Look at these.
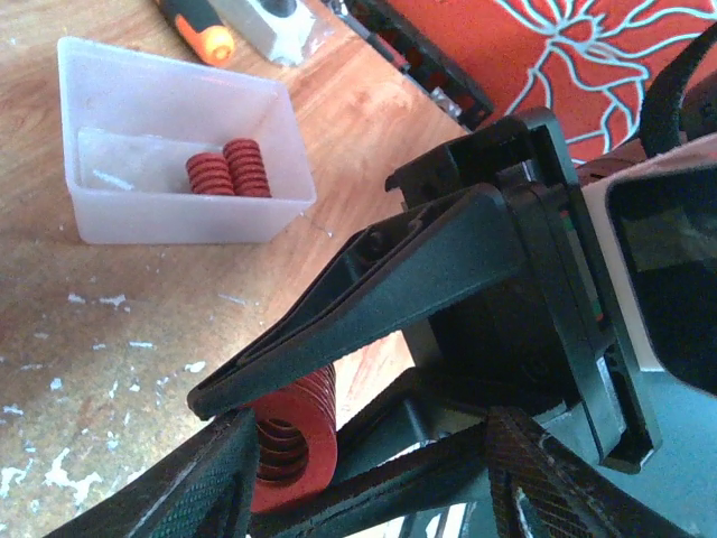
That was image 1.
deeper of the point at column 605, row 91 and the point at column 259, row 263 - The point at column 605, row 91
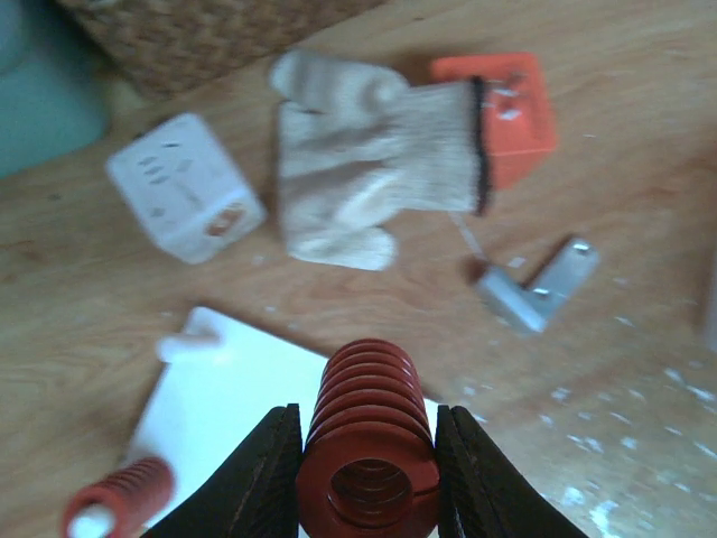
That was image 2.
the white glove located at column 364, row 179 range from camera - 235 millimetres
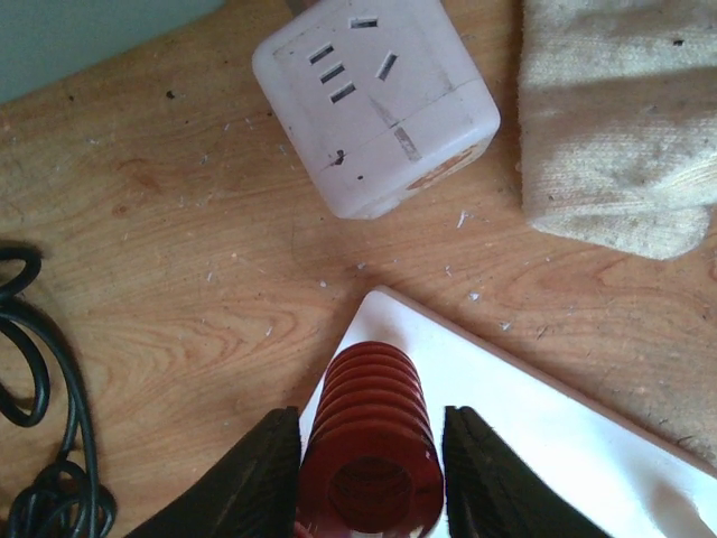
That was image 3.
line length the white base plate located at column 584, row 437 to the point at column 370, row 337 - 89 millimetres
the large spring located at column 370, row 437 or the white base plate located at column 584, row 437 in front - The large spring
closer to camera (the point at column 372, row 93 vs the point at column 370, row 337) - The point at column 372, row 93
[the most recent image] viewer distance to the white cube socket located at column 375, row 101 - 121 millimetres
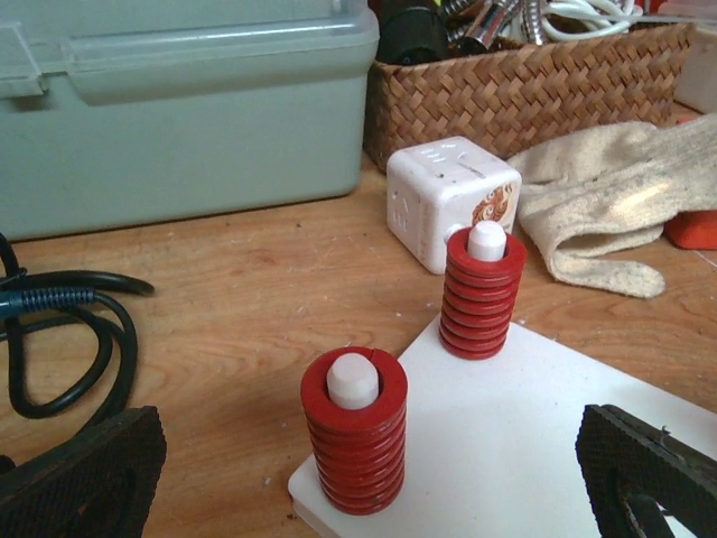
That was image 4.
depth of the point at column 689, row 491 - 63 millimetres
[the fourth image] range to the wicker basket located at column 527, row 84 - 316 millimetres
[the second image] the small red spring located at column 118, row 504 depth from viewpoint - 191 millimetres
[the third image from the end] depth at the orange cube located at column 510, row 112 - 232 millimetres
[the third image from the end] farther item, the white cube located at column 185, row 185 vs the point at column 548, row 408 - The point at column 548, row 408
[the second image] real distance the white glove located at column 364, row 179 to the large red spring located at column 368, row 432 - 172 millimetres
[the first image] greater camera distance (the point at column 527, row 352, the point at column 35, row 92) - The point at column 35, row 92
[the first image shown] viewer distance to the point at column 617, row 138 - 609 millimetres
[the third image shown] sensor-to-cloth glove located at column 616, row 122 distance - 126 millimetres
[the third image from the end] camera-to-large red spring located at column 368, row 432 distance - 83 millimetres
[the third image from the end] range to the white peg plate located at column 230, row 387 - 249 millimetres
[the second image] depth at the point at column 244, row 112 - 292 millimetres
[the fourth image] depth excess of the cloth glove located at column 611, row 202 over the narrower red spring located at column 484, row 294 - 63 millimetres
